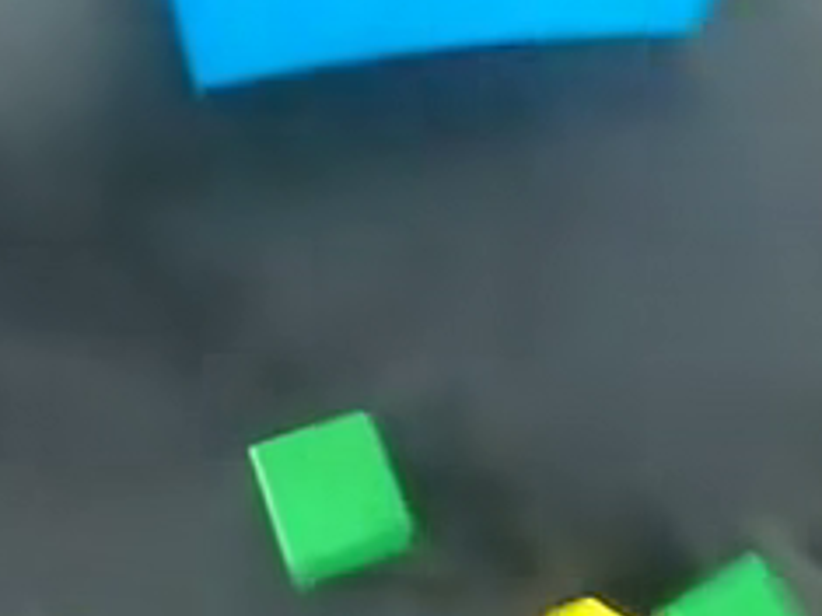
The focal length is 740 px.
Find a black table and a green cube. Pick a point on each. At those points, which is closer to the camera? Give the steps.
Black table: at (12, 274), depth ≈ 21.8 cm
Green cube: at (327, 502), depth ≈ 16.5 cm
Compare the depths: 16.5 < 21.8
Answer: green cube
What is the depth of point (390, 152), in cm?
24.1
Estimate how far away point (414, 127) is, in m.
0.246
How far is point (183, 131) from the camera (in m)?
0.243
